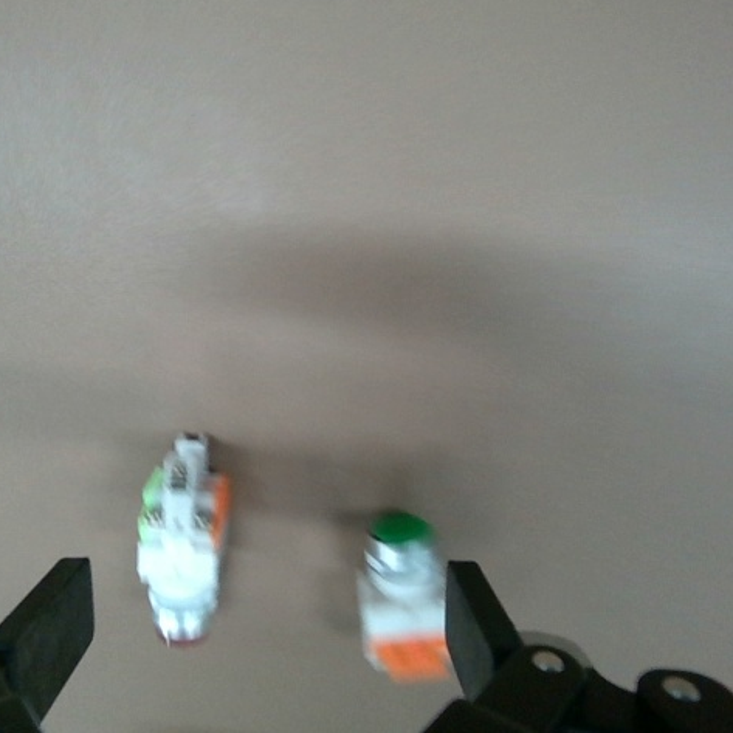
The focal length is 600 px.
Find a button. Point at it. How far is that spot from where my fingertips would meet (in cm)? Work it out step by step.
Where the fingertips would meet: pixel (269, 594), depth ~ 16.4 cm
Button: pixel (402, 529), depth ~ 25.6 cm
Forward = object depth - fingertip depth = 25.6 - 16.4 = 9.2 cm
Right of the fingertips ~ 5.1 cm
Down from the fingertips ~ 0.7 cm
Distance = sqrt(forward**2 + right**2 + down**2) = sqrt(9.2**2 + 5.1**2 + 0.7**2) = 10.5 cm
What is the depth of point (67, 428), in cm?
25.9
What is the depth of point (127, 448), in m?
0.261
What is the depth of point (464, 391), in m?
0.258
